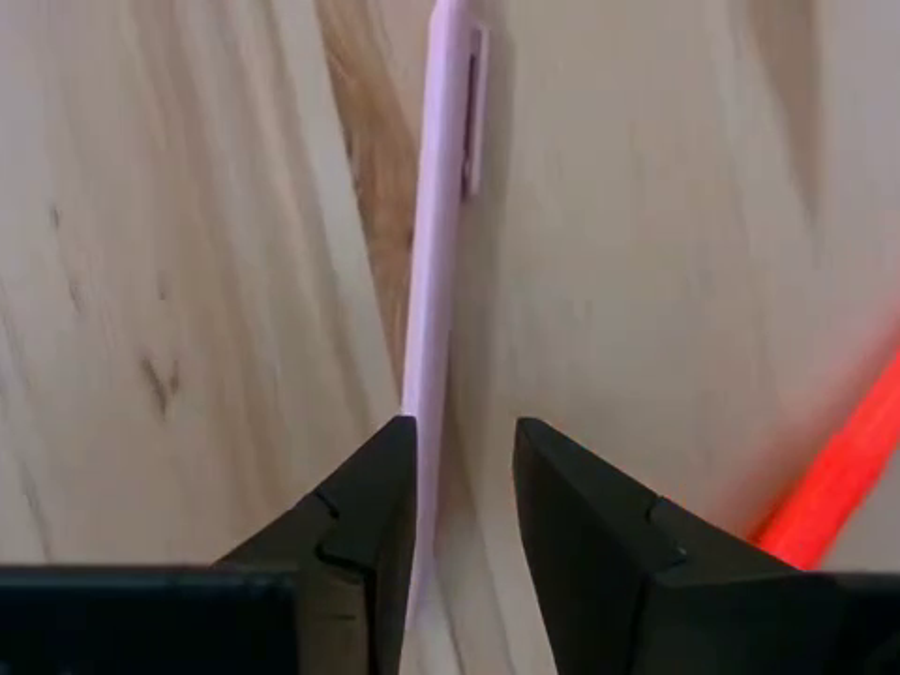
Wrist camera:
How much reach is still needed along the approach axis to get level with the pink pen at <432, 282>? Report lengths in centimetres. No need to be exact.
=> About 3 cm, forward only.
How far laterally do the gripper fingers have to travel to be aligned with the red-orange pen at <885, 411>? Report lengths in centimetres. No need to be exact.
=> 9 cm to the right or so.
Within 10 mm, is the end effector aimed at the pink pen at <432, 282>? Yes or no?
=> no
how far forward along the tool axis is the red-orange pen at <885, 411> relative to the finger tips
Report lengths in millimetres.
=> About 24 mm, forward only.
